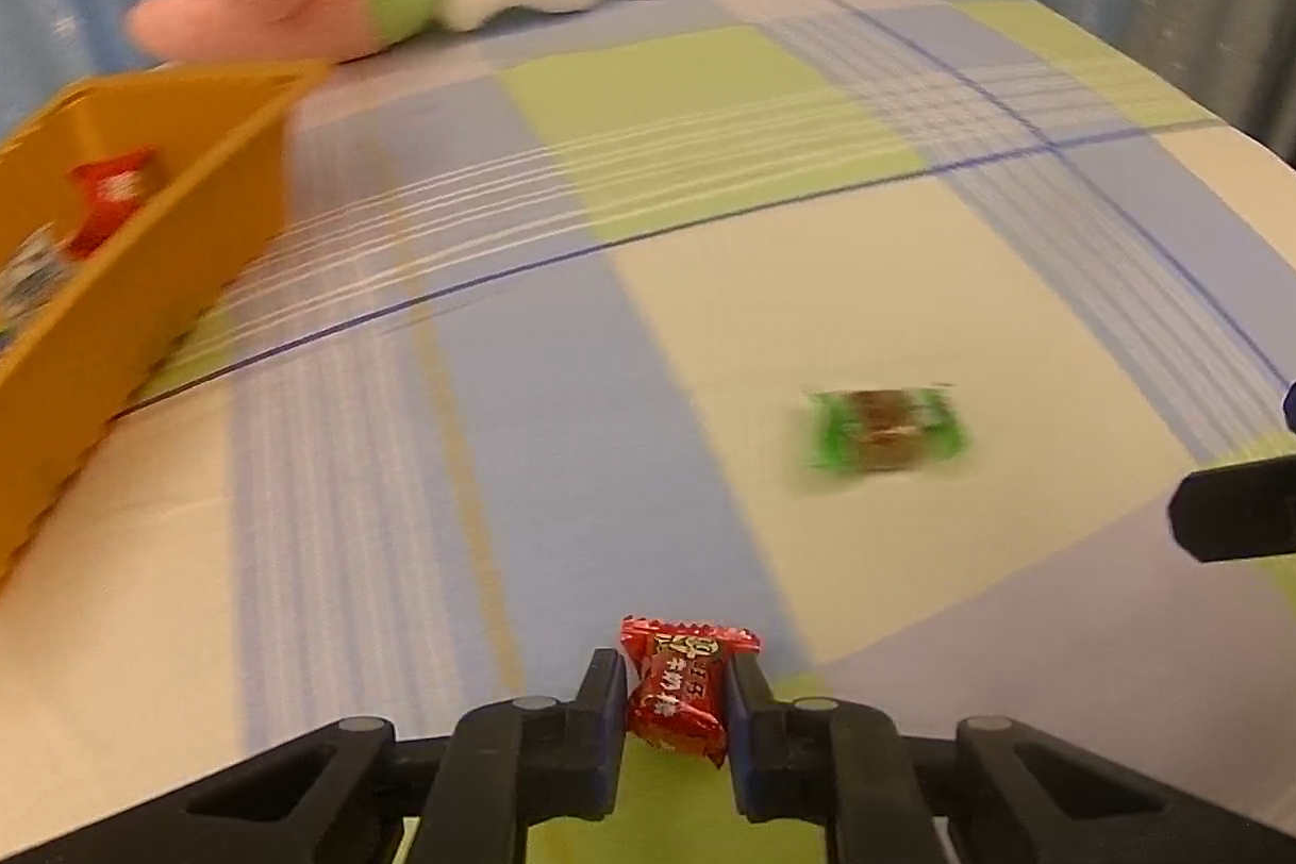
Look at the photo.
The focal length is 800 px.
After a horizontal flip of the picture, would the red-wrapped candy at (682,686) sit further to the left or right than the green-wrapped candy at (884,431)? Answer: Right
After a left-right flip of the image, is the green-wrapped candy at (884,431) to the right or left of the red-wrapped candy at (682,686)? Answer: Left
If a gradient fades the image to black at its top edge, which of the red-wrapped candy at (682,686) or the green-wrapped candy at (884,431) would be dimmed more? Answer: The green-wrapped candy
